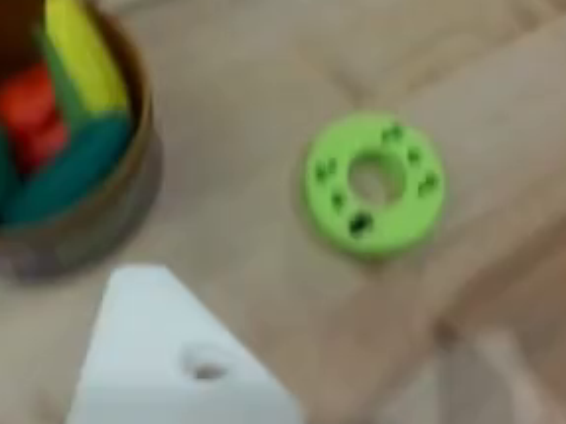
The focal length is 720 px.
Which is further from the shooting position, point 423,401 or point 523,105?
point 523,105

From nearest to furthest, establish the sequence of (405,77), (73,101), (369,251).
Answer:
(73,101)
(369,251)
(405,77)

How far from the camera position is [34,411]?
39.5 cm

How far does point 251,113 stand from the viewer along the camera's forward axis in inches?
18.50

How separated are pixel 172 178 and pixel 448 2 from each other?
24.0 centimetres

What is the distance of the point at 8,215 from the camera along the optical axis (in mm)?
361

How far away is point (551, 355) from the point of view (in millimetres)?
432

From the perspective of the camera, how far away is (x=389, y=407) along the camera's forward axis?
1.352ft

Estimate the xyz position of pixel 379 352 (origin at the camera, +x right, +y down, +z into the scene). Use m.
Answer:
(0.057, 0.082, 0.423)

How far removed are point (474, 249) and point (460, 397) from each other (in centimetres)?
9.2

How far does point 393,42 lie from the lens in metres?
0.499

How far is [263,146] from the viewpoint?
1.517ft

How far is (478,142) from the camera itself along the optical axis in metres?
0.479

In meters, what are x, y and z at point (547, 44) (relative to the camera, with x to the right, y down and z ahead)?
(0.192, -0.121, 0.511)

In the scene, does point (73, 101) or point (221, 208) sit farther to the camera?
point (221, 208)

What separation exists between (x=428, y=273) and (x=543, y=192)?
0.329 ft

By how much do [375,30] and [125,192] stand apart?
230 millimetres

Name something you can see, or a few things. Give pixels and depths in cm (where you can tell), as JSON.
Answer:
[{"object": "bucket", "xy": [2, 131], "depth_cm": 37.3}, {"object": "bare white holder", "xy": [172, 389]}]
